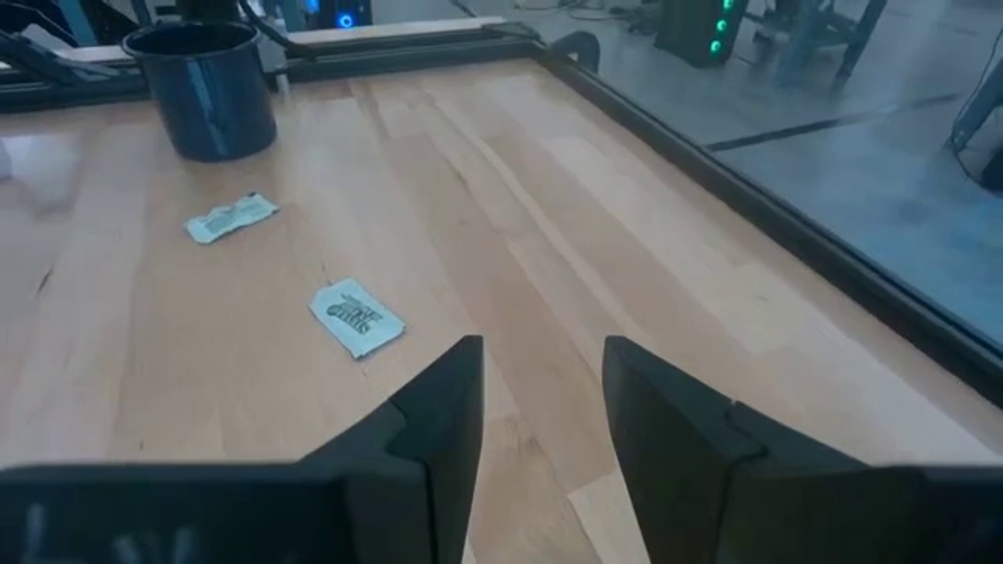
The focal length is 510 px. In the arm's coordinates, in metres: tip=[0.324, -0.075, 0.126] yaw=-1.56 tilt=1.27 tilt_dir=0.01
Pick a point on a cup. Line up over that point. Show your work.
Cup: at (206, 85)
Where the gripper would land: below the picture
Gap right in the picture ≈ -0.244 m
Gap up in the picture ≈ 0.330 m
Picture right, in the arm's axes = (cos(yaw), sin(yaw)) = (cos(-1.56), sin(-1.56)) = (0.011, -1.000)
Picture up, in the arm's axes = (-sin(yaw), cos(yaw)) = (1.000, 0.011)
Move = gap right × picture right + gap up × picture up = -0.244 × (0.011, -1.000) + 0.330 × (1.000, 0.011) = (0.327, 0.248) m
Target = tip + move = (0.324, -0.075) + (0.327, 0.248) = (0.651, 0.173) m
Length of the move = √(0.327² + 0.248²) = 0.410 m
Lined up to begin with (within 0.02 m)? 0.410 ≥ 0.02, so no
